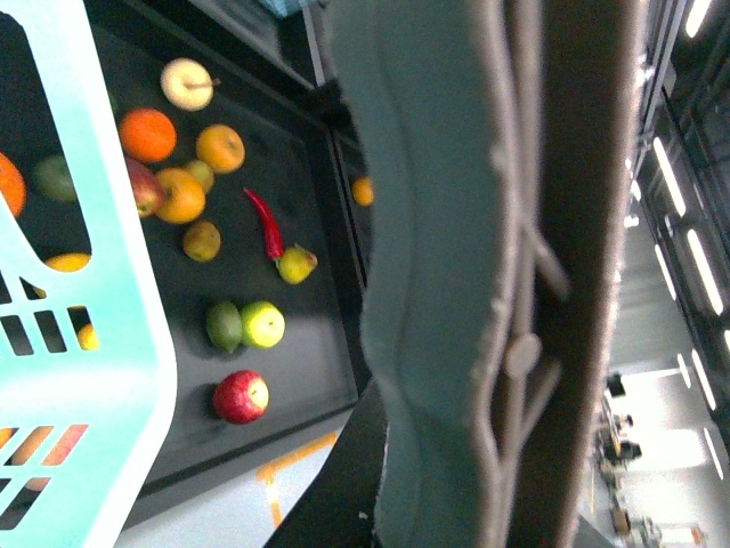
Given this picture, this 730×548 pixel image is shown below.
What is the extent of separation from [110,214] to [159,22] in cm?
65.9

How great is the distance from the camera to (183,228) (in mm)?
717

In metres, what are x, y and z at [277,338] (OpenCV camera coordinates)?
(-0.146, 0.100, 0.766)

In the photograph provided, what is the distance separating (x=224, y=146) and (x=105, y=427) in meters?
0.640

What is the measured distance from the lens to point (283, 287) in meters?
0.906

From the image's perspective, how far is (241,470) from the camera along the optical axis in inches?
25.97

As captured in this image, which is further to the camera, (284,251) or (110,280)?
(284,251)

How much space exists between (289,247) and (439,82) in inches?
36.24

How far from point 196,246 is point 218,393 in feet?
0.737

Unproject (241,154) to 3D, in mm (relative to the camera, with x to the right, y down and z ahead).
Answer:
(-218, -220, 804)

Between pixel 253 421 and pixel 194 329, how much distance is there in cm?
18.3

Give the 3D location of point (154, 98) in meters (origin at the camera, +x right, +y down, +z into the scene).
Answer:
(-0.340, -0.292, 0.732)

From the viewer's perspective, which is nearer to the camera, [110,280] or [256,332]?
[110,280]

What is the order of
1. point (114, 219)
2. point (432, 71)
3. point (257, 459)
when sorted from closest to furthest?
1. point (432, 71)
2. point (114, 219)
3. point (257, 459)

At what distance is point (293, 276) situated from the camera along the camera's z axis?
2.943 ft

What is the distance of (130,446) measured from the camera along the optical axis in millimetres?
199

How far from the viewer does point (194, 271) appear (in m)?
0.716

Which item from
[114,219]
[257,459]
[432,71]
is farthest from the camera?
[257,459]

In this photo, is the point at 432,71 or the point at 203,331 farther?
the point at 203,331

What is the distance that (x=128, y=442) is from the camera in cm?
20.1

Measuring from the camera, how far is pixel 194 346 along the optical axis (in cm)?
67.8

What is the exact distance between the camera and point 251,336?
0.737m
